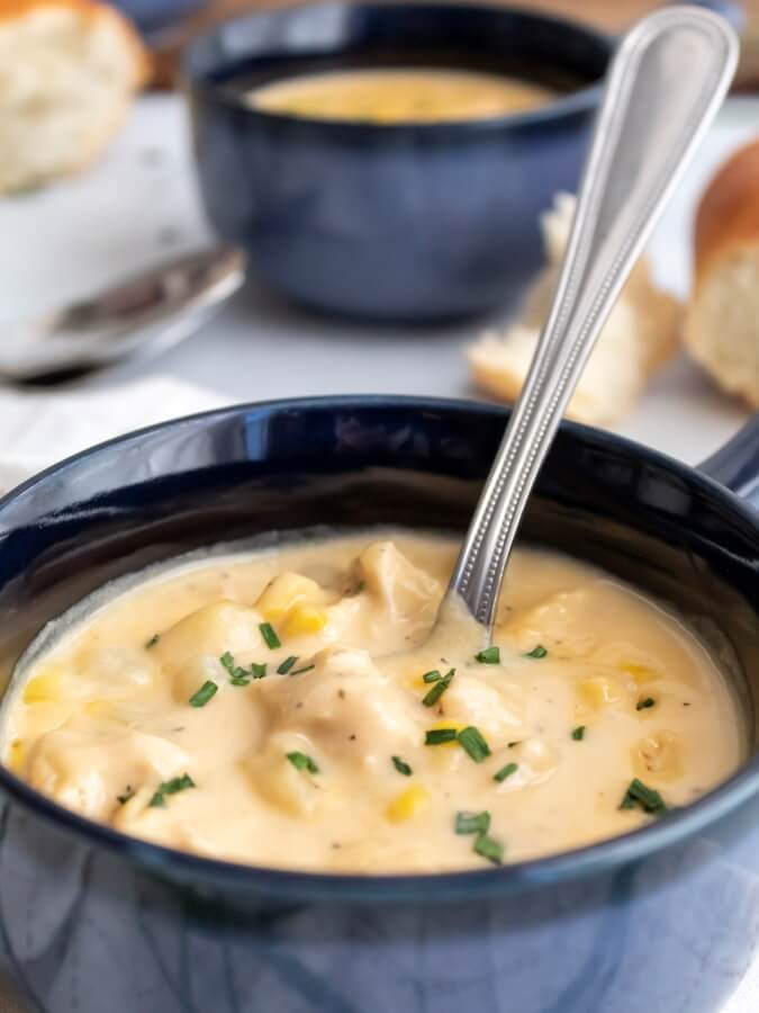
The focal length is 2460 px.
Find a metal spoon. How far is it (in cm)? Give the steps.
Position in the image: (601, 254)
Opposite edges: (466, 601), (695, 11)
Size in the image = sqrt((695 - 466)^2 + (601 - 11)^2) = 633 px
True size ≈ 11.0 cm
Distance from the camera = focal length * true size / size in the image = 2460 * 11.0 / 633 = 42.7 cm
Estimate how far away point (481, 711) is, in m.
0.365
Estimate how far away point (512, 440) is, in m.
0.396
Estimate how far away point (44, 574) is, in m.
0.387
